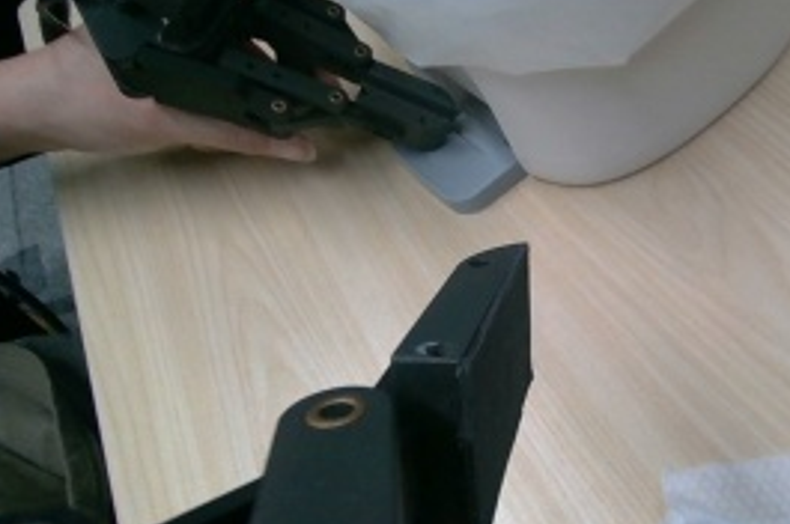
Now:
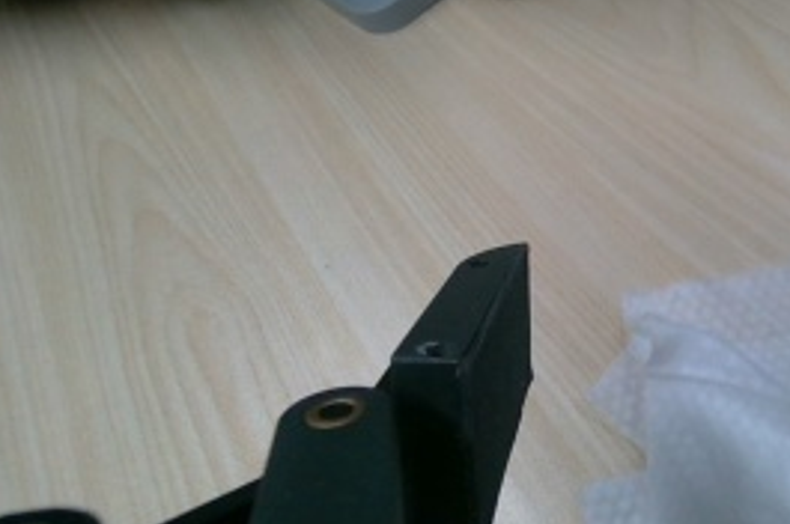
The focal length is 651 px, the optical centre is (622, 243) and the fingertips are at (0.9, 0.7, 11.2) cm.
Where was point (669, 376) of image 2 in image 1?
out of view
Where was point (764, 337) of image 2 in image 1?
[773, 517]
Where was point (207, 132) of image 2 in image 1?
[324, 295]
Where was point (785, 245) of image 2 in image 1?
out of view
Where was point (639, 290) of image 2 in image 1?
[675, 466]
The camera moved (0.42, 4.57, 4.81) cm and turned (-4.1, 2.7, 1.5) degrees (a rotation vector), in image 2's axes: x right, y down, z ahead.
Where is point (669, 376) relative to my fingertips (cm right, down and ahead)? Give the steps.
In image 1: out of view, so can't triangulate
Estimated depth ≈ 15.3 cm
Right of the camera = (x - centre x) × depth / focal length = (669 - 622) × 15.3 / 651 = 1.1 cm
Down from the camera = (y - centre y) × depth / focal length = (376 - 243) × 15.3 / 651 = 3.1 cm
Offset = (right, down, depth) - fingertips = (1.1, 3.1, 15.3) - (0.9, 0.7, 11.2) = (0.2, 2.4, 4.1) cm
Between the fingers? no
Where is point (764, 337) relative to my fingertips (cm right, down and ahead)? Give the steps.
In image 1: (773, 517)
Lens distortion: small
Without the rotation = (773, 517) rotated by (4.1, -2.7, -1.5) degrees = (744, 458)
Parallax in y = 458 - 337 = 121 px
Pixels from centre = 458 - 243 = 215 px
Depth = (focal length × move down - pixels from centre × move ahead) / parallax = (651 × 4.57 - 215 × 4.81) / 121 = (2975.07 - 1034.15) / 121 = 1940.92 / 121 = 16.0 cm
Right of the camera = (x - centre x) × depth / focal length = (764 - 622) × 16.0 / 651 = 3.5 cm
Down from the camera = (y - centre y) × depth / focal length = (337 - 243) × 16.0 / 651 = 2.3 cm
Offset = (right, down, depth) - fingertips = (3.5, 2.3, 16.0) - (0.9, 0.7, 11.2) = (2.6, 1.6, 4.8) cm
Between the fingers? no
